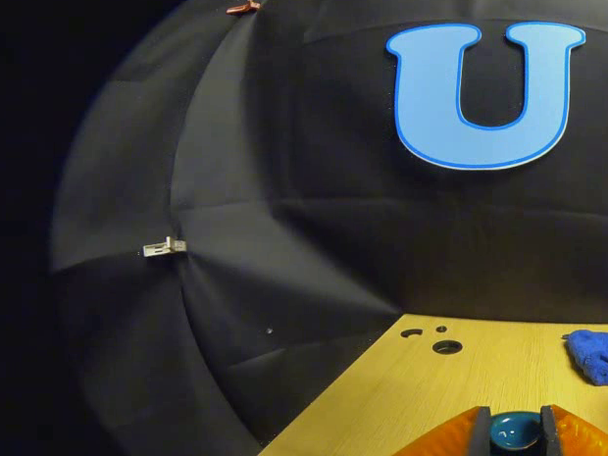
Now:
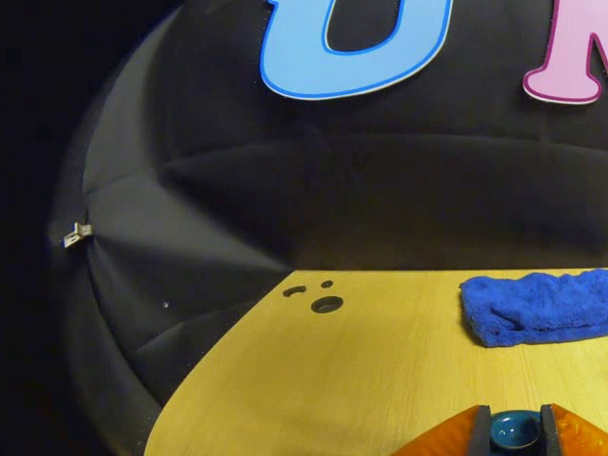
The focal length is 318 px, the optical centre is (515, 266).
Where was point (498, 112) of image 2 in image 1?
[607, 192]
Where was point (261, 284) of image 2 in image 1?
[374, 323]
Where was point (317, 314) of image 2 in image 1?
[439, 354]
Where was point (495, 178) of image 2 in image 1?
[602, 248]
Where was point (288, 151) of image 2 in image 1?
[420, 209]
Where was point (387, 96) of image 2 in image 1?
[520, 173]
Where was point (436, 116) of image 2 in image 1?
[558, 194]
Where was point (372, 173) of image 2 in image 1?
[499, 237]
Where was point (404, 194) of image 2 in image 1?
[525, 257]
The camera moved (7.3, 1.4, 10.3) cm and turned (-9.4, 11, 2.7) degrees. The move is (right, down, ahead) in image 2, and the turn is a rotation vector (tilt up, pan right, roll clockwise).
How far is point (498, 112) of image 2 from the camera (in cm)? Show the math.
Match in image 1: (607, 192)
Lens distortion: too large to triangulate
Depth by eye ≈ 38.6 cm
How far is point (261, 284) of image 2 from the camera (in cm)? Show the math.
Match in image 1: (374, 323)
Lens distortion: too large to triangulate
Depth by eye ≈ 48.6 cm
